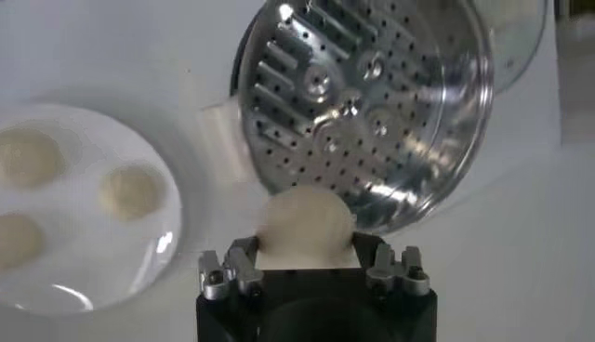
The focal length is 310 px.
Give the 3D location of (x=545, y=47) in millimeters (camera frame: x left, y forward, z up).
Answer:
(-497, 613, 260)

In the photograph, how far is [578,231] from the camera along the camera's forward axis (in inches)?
27.03

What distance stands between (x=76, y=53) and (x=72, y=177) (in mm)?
175

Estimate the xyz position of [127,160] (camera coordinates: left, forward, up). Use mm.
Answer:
(257, 457, 24)

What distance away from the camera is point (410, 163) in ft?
1.398

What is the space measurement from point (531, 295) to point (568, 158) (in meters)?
0.334

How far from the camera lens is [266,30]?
0.332 metres

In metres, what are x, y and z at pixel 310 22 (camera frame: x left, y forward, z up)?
(-0.013, 0.351, 0.177)

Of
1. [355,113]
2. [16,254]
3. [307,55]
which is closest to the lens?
[307,55]

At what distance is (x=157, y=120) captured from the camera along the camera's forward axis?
46.4cm

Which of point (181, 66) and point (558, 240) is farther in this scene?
point (558, 240)

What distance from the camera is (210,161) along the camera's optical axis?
0.502 meters

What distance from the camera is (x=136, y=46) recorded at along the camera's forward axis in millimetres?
433

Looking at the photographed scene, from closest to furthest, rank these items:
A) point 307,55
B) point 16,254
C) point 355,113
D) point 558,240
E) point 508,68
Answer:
point 307,55, point 355,113, point 16,254, point 508,68, point 558,240

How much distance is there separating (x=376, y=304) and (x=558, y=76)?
2.502 ft

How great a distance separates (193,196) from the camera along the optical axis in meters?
0.508

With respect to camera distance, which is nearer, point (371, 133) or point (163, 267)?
point (371, 133)

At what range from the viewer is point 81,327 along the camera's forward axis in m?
0.503

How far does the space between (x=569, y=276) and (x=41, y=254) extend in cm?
96.6

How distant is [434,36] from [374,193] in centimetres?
21.7

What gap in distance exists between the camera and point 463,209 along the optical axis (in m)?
0.662

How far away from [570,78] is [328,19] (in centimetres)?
63.9

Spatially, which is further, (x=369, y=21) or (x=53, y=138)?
(x=53, y=138)
